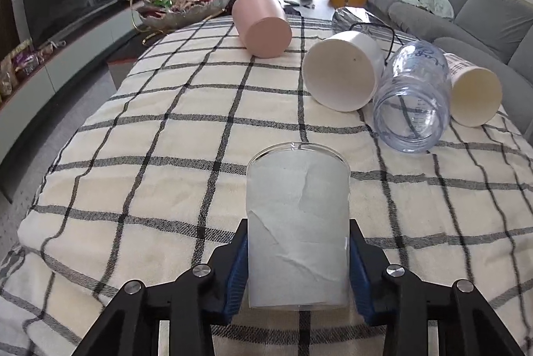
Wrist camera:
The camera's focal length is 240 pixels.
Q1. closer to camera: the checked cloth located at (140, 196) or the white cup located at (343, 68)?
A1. The nearer one is the checked cloth.

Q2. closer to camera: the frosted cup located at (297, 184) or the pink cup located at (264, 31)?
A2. The nearer one is the frosted cup.

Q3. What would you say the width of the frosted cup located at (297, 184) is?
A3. About 4.2 cm, judging by the image.

